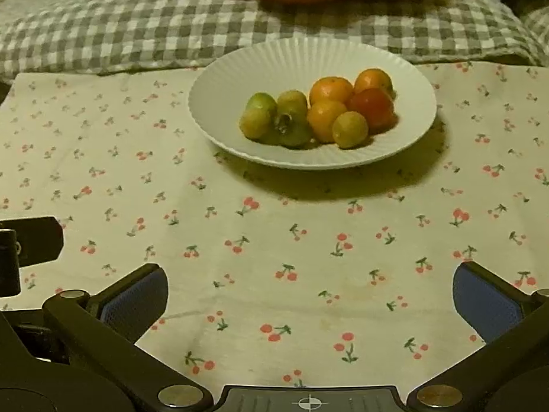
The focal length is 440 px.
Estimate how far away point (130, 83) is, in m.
0.481
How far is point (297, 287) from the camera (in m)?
0.257
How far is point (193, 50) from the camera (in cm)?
48.2
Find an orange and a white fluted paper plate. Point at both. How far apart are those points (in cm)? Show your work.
Orange: pixel (335, 89), depth ≈ 37.2 cm
White fluted paper plate: pixel (275, 67), depth ≈ 42.6 cm
Difference across the image ≈ 6.3 cm
Depth difference = 42.6 - 37.2 = 5.4 cm
Distance = √(difference across the image² + depth difference²) = √(6.3² + 5.4²) = 8.3 cm
